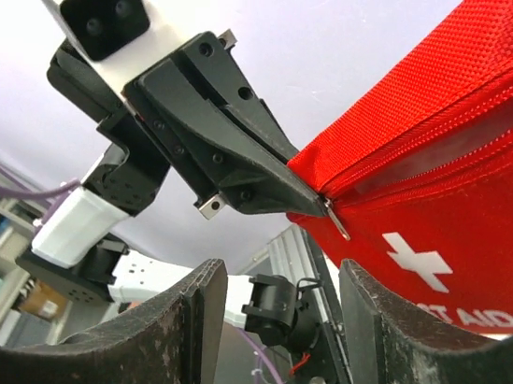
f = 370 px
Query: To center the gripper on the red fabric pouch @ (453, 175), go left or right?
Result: Going by the photo, right.
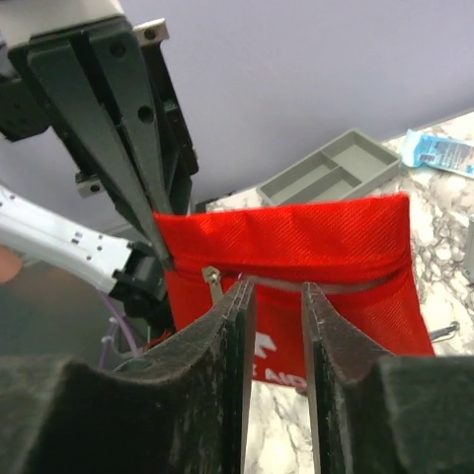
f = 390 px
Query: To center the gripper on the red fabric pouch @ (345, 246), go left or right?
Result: Going by the photo, right.
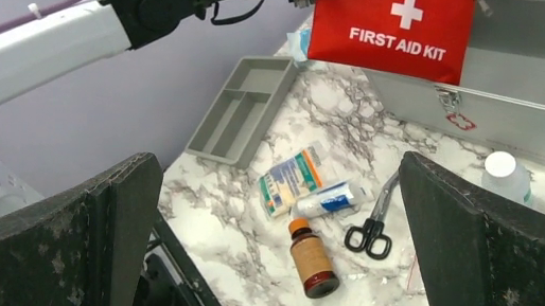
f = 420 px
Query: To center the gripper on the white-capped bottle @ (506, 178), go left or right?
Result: Going by the photo, right.
